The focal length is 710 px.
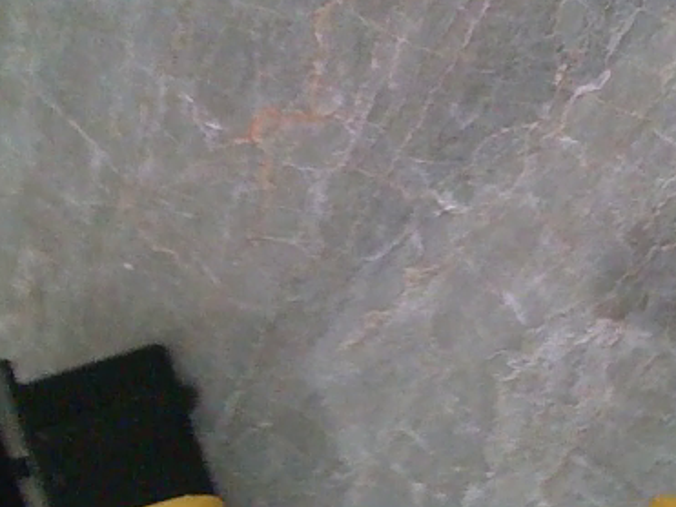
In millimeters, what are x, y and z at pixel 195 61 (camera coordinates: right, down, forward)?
(-54, -75, 287)

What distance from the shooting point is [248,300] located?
0.287 m

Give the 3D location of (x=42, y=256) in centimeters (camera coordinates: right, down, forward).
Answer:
(-13.3, 0.1, 34.4)

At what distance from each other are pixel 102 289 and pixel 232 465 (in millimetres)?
96

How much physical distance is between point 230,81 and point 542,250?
0.446 ft

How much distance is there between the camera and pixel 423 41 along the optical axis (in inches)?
9.38

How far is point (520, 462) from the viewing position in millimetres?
237

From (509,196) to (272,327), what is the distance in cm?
10.8

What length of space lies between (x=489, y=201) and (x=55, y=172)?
0.201 m

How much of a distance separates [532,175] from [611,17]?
53mm

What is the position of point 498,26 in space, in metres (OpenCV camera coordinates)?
(0.052, -0.073, 0.225)

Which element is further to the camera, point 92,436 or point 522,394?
point 92,436

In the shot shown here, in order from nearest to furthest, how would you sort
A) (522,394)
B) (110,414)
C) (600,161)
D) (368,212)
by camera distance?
(600,161)
(522,394)
(368,212)
(110,414)

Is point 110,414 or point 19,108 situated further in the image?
point 19,108

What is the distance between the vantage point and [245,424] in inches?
11.63

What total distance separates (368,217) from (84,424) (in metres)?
0.125

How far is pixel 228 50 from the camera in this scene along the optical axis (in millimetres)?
279

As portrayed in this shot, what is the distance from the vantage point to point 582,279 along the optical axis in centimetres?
22.0

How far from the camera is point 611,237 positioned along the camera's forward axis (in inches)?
8.41

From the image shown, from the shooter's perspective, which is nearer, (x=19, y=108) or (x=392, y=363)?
(x=392, y=363)

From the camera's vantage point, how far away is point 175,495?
0.288m

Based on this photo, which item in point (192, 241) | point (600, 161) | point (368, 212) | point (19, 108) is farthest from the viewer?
point (19, 108)

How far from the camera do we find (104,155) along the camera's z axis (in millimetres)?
317
